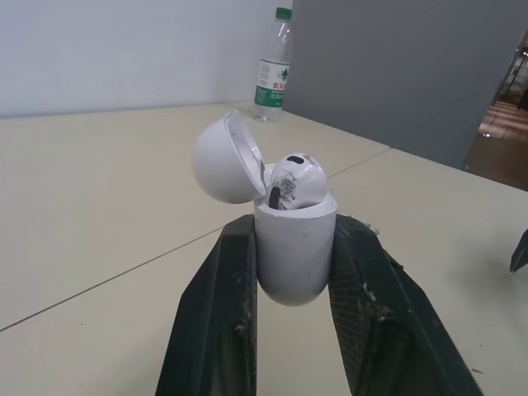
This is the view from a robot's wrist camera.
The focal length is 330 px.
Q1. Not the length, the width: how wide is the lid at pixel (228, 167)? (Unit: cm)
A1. 1.7

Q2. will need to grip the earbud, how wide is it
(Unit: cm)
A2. 1.3

